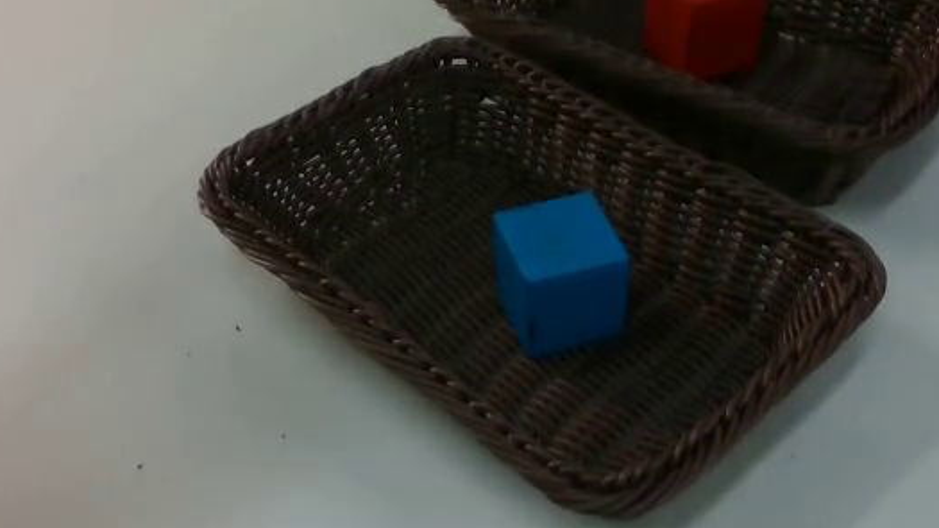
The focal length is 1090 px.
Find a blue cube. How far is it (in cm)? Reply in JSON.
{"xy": [558, 251], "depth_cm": 48.4}
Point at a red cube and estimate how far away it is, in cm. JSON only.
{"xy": [707, 0], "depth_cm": 60.2}
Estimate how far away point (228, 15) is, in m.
0.750
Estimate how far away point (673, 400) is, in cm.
49.1
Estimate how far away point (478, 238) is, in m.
0.569
